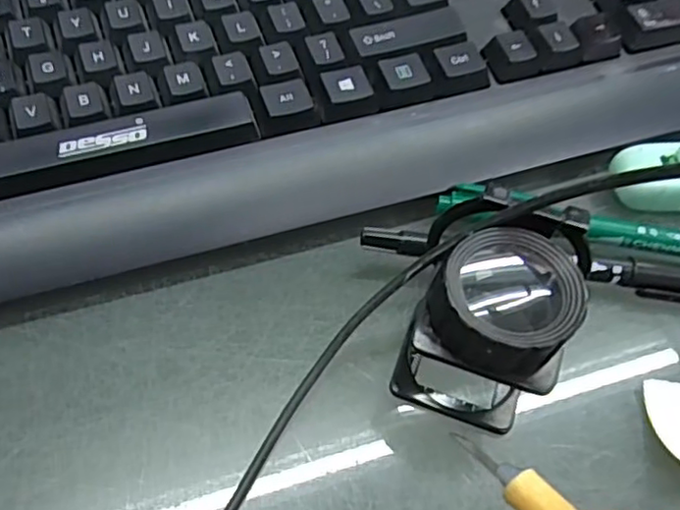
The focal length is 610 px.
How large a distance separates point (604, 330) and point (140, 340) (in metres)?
0.166

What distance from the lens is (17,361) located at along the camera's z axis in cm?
19.7

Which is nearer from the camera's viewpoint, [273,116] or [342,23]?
[273,116]

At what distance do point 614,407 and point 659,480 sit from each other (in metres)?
0.025

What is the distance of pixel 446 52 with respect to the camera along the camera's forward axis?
264 mm

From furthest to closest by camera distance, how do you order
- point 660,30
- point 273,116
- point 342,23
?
point 660,30 → point 342,23 → point 273,116

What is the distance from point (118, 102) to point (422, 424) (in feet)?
0.518

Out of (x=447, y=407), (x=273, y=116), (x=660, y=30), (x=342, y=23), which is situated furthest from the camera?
(x=660, y=30)

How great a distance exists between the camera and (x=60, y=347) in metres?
0.202

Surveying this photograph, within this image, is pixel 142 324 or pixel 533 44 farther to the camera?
pixel 533 44

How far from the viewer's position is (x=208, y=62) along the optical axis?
9.56 inches

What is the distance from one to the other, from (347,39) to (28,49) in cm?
12.4

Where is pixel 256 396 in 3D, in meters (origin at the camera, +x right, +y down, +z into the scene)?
(-0.029, 0.048, 0.200)

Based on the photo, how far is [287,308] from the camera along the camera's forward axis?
0.731 feet

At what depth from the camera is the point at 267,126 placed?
23.7 cm

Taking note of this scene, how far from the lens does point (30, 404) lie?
0.618ft

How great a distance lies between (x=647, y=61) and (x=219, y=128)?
18.3 centimetres

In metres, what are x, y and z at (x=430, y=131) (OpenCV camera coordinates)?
(0.033, -0.047, 0.256)

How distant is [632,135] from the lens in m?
0.275

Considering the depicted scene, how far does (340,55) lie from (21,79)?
123 mm

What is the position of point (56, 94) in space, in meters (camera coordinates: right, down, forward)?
(-0.107, -0.059, 0.224)

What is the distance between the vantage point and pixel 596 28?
28.4 cm

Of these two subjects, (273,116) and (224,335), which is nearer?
(224,335)
